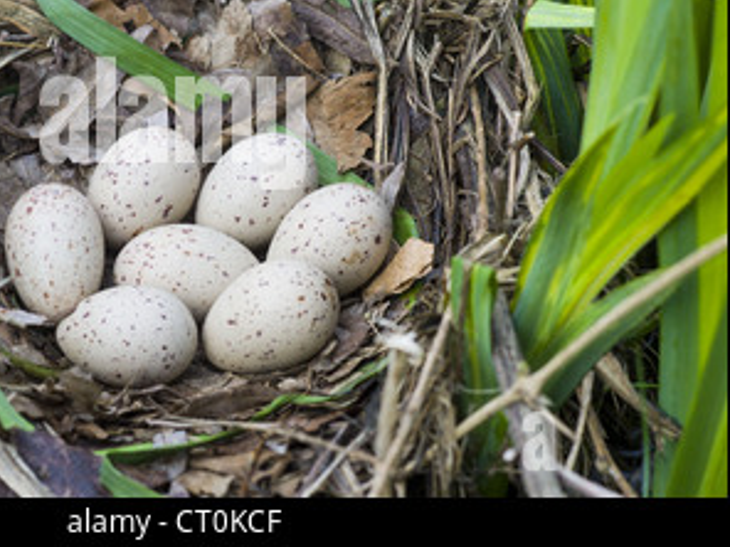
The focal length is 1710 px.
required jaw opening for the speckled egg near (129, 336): 0.033 meters
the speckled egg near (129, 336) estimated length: 0.046 meters
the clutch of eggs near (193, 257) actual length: 0.133 meters
